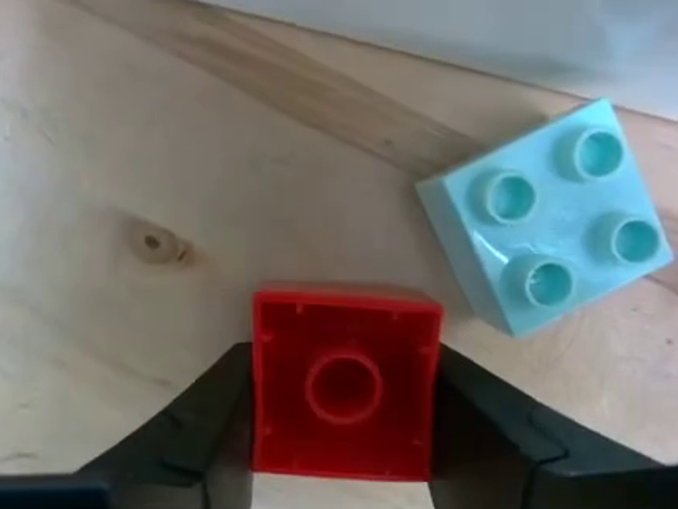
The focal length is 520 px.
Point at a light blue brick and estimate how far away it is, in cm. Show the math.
Pixel: (547, 214)
Endpoints: (509, 141), (586, 303)
Size in pixels = sqrt((586 - 509)^2 + (303 - 141)^2) = 179 px
Actual size ≈ 2.9 cm
Depth = focal length * actual size / size in pixels = 520 * 2.9 / 179 = 8.4 cm
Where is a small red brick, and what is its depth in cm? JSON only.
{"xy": [342, 381], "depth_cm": 8.7}
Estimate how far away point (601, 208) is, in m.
0.082
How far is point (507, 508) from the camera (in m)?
0.065
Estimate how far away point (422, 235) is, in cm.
10.2
